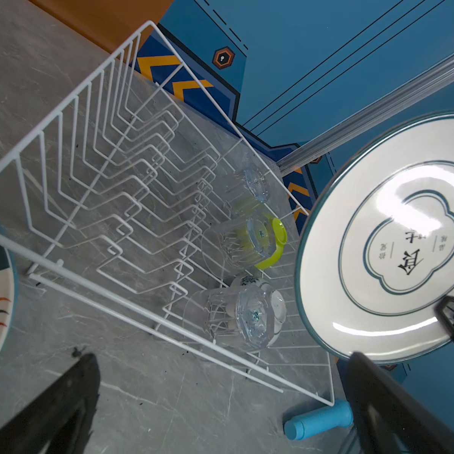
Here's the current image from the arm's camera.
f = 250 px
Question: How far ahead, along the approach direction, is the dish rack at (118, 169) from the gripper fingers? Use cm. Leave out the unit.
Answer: 29.6

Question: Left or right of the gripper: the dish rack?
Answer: left

